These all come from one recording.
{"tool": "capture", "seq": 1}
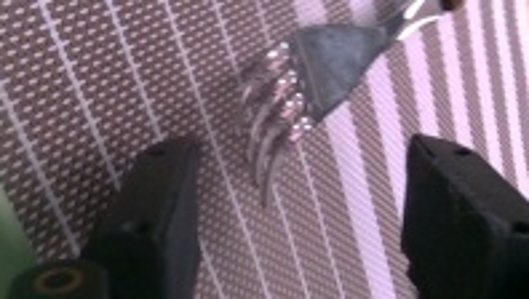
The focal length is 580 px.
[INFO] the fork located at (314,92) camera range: 14.9 centimeters.
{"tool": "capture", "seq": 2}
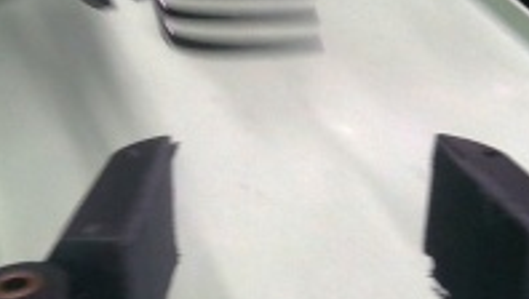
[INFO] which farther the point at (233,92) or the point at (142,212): The point at (233,92).
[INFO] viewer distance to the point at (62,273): 7.1 centimeters.
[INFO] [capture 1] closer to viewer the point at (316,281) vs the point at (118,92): The point at (118,92).
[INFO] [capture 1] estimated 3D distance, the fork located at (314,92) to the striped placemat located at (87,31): 6.4 centimeters.
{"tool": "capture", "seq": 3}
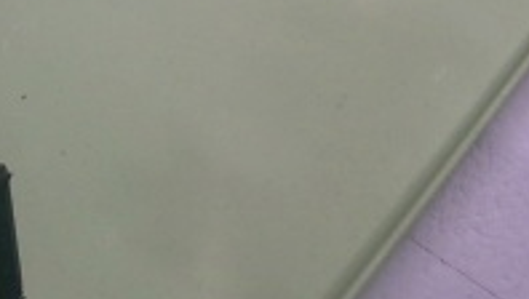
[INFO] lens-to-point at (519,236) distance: 18.2 centimeters.
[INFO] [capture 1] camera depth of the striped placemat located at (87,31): 10.3 centimeters.
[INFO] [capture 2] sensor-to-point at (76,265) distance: 7.3 centimeters.
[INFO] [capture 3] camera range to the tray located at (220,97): 21.6 centimeters.
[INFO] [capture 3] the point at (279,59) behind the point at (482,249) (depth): 4.0 centimeters.
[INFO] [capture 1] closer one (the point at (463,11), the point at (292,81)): The point at (292,81).
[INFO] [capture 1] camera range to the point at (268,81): 13.8 centimeters.
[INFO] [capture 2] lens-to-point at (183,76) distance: 28.1 centimeters.
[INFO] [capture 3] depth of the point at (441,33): 21.8 centimeters.
